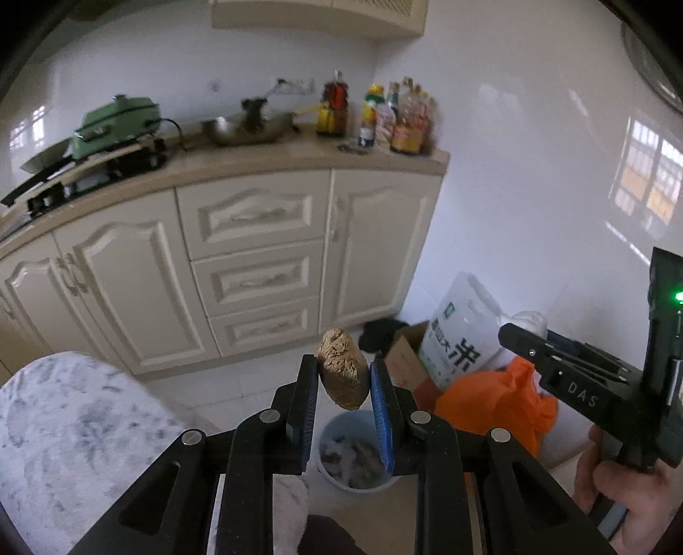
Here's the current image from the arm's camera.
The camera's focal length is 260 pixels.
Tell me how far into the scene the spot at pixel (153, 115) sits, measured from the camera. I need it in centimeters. 46.5 centimeters
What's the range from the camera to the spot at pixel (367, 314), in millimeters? 1237 millimeters
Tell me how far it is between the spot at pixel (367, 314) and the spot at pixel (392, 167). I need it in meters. 0.667 meters
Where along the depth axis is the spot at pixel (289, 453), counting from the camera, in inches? 2.8 inches
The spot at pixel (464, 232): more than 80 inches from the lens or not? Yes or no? No
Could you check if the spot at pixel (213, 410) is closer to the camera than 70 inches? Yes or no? Yes
